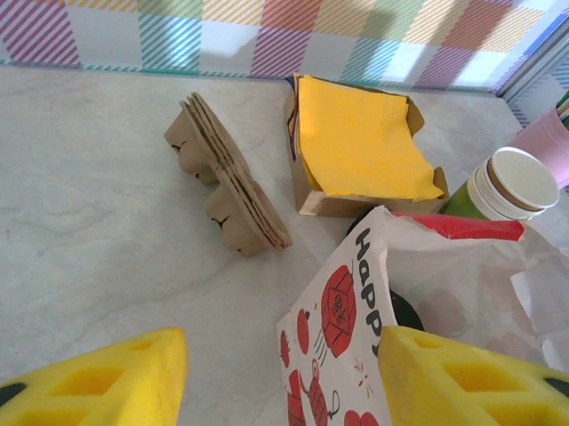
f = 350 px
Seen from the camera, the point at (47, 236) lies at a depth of 377 millimeters.
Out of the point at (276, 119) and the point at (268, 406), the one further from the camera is the point at (276, 119).
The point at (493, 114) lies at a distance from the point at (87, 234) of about 780 millimeters.
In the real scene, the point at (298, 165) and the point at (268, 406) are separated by 295 millimeters, point to point.
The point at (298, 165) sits 480 millimeters from the camera.
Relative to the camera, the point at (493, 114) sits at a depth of 724 millimeters.
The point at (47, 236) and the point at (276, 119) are 352 millimeters apart.
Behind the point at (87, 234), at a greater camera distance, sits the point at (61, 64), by 125 millimeters.
